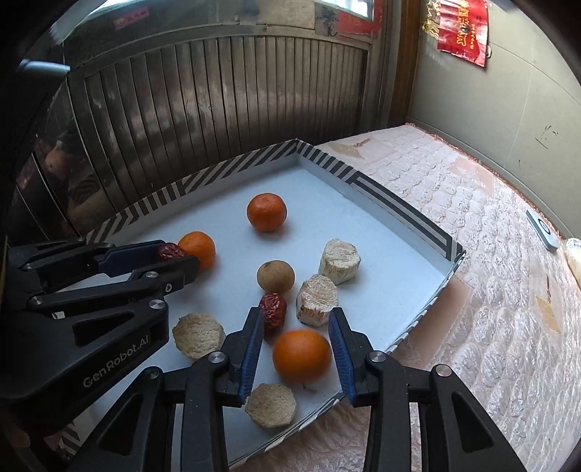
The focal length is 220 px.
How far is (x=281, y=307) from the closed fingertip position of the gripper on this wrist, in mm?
11

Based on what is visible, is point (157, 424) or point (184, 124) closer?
point (157, 424)

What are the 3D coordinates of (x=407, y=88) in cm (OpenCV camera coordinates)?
(36.7, -54.1, 48.8)

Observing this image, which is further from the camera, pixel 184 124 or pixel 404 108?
pixel 404 108

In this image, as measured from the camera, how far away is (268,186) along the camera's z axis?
9.38 inches

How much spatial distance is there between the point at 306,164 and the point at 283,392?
237 mm

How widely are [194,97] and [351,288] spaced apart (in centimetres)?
32.8

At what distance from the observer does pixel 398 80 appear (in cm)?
45.5

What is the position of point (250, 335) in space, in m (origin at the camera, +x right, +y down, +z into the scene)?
(-0.017, 0.033, 0.090)

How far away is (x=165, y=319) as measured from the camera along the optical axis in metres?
0.075

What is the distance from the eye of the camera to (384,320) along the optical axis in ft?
0.470

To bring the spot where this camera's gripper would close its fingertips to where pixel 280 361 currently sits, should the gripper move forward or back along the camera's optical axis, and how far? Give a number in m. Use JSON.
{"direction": "back", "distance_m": 0.023}

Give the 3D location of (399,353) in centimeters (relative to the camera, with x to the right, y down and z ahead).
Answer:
(7.2, 6.4, 12.9)

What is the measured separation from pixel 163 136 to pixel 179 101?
0.057 meters

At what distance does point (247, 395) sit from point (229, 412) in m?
0.062

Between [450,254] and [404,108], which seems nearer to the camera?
[450,254]

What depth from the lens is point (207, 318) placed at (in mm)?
125

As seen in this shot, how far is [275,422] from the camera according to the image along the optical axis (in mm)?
92

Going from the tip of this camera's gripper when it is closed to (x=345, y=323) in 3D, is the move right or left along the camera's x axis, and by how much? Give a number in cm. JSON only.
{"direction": "right", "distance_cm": 2.4}

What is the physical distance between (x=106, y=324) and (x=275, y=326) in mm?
95

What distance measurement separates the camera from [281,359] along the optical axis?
106mm

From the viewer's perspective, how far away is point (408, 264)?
174 millimetres

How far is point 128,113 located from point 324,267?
1.020 feet

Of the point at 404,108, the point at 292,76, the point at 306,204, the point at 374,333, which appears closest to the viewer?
the point at 374,333

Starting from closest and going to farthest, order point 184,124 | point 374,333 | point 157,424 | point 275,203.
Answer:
point 157,424 < point 374,333 < point 275,203 < point 184,124

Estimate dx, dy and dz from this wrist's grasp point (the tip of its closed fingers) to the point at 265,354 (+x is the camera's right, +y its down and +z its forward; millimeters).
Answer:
(-18, 23, 1)

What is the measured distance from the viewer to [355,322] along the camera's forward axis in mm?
143
